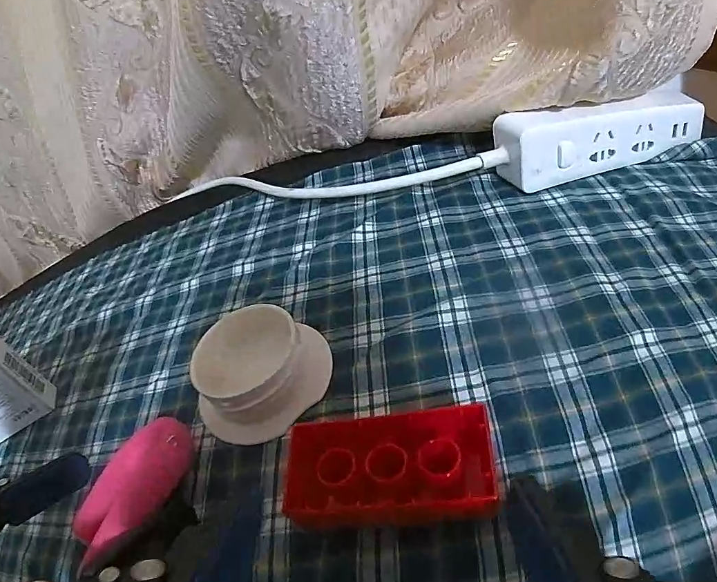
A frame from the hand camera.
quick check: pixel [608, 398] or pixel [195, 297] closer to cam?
Pixel [608, 398].
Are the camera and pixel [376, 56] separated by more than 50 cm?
Nope.
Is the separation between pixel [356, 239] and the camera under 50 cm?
Yep.
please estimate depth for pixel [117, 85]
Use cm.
28.0 cm.
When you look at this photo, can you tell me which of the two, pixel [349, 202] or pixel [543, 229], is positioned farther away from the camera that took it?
Pixel [349, 202].
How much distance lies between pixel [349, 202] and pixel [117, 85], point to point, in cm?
22.2 cm.
